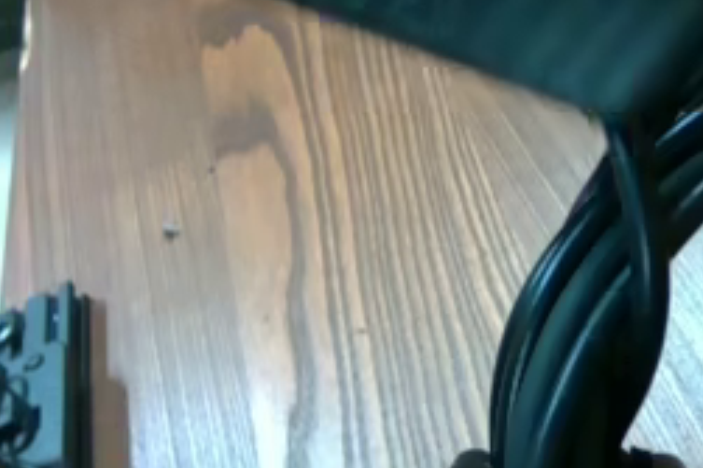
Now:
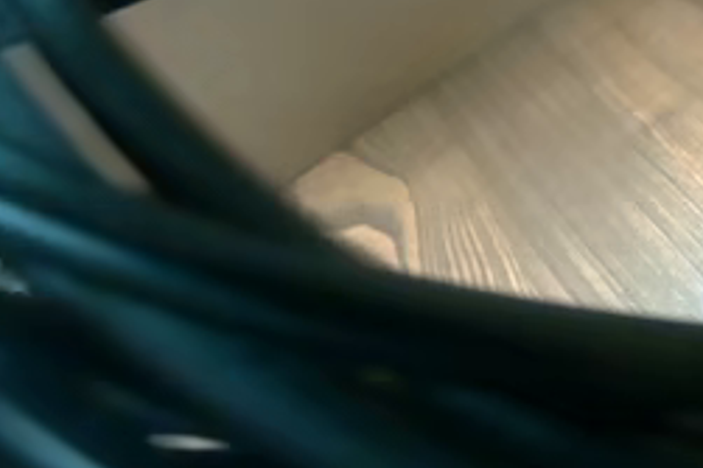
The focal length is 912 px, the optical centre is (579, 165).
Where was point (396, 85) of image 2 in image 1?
out of view
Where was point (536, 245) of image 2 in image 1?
hidden
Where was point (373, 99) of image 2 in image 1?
out of view
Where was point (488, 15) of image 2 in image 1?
out of view
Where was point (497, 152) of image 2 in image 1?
out of view
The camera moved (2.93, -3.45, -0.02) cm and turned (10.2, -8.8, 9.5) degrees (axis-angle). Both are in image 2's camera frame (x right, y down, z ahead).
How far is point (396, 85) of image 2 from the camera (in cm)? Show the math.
In image 1: out of view, so can't triangulate
Estimated depth ~ 85.2 cm
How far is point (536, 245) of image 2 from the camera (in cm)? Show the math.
In image 1: hidden, so can't triangulate
Estimated depth ~ 61.2 cm
